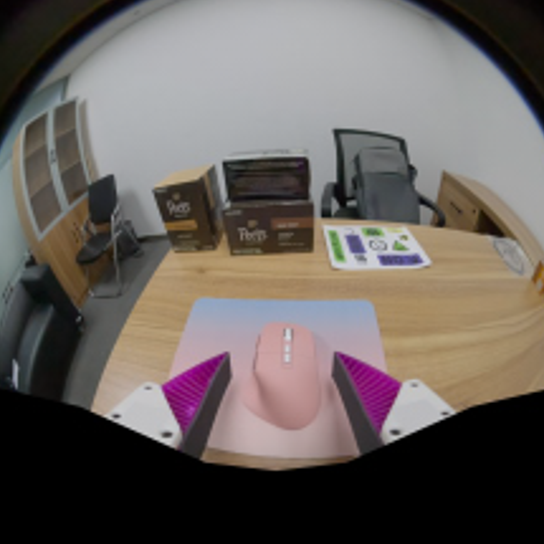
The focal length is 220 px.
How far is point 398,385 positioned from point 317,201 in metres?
1.62

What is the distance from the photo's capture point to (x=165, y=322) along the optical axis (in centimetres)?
30.0

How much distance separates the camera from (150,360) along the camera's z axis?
0.25m

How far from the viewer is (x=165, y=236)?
75.12 inches

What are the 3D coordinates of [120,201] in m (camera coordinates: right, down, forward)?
(-1.469, -0.678, 1.677)

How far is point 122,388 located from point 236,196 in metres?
0.34

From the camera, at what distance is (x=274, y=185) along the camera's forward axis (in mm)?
326

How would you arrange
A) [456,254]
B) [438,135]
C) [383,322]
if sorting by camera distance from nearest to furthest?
[383,322]
[456,254]
[438,135]

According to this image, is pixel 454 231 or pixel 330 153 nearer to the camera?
pixel 454 231

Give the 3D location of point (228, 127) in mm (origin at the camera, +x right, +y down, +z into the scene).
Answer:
(-300, -989, 1266)

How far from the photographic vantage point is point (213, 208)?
39.8 cm

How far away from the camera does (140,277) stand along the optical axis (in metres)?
1.55

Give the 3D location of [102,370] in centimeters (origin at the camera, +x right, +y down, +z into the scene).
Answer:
(-102.7, 59.7, 91.8)

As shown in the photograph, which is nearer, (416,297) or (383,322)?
(383,322)

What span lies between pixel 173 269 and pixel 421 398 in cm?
41.8

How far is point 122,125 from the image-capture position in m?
1.18

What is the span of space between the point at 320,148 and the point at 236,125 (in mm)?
593

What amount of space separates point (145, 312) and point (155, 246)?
1.82m

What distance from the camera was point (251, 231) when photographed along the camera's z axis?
1.201 ft

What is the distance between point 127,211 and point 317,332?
7.163ft

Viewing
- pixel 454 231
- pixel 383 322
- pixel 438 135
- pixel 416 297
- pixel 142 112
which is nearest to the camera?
pixel 383 322

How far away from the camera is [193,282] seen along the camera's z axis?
1.190 ft

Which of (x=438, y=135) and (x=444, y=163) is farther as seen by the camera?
(x=444, y=163)
